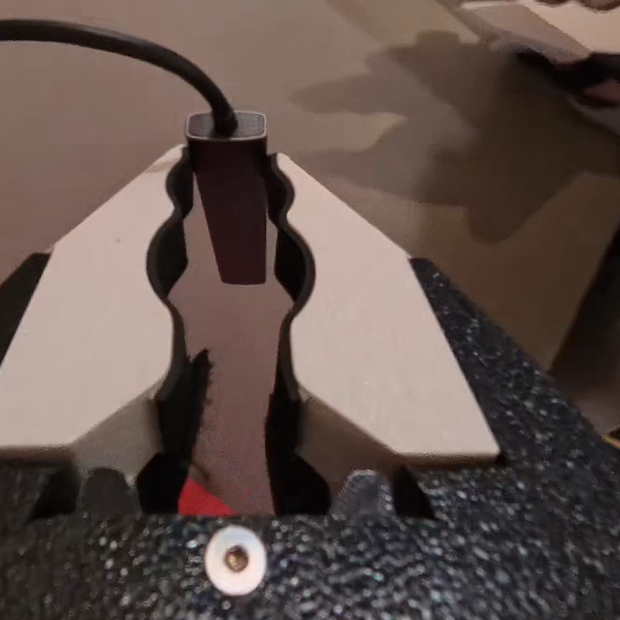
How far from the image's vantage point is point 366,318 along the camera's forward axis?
0.086 meters

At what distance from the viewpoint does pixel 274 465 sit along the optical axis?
33.2 centimetres

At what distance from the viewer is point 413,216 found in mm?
340

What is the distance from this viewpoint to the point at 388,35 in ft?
1.072

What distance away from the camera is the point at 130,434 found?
0.070m

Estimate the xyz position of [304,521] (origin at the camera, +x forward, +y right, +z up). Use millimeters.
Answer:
(59, -1, -21)

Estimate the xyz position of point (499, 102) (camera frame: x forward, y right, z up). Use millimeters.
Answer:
(348, 127, 143)

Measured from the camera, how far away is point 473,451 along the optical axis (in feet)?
0.236

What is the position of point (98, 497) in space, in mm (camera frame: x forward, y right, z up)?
(60, -24, -21)

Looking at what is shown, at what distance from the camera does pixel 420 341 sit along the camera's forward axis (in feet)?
0.277

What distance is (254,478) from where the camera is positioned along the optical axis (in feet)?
1.083

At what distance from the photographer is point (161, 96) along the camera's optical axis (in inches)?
11.68
